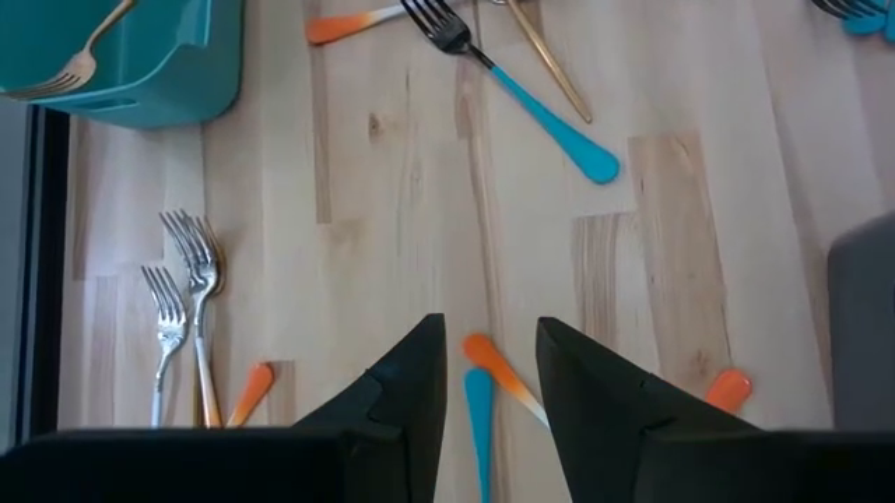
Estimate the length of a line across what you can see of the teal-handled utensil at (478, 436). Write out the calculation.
Real size ≈ 6.8 cm
Endpoints: (478, 369), (478, 477)
Size in pixels = 477 - 369 = 108 px
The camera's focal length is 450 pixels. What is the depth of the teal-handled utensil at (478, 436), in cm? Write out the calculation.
Distance = focal length × real size / size in pixels = 450 × 6.8 / 108 = 28.3 cm
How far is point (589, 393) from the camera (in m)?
0.074
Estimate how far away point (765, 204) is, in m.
0.272
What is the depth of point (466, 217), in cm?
30.9
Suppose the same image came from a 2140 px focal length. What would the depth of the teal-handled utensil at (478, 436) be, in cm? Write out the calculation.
Distance = focal length × real size / size in pixels = 2140 × 6.8 / 108 = 134.7 cm
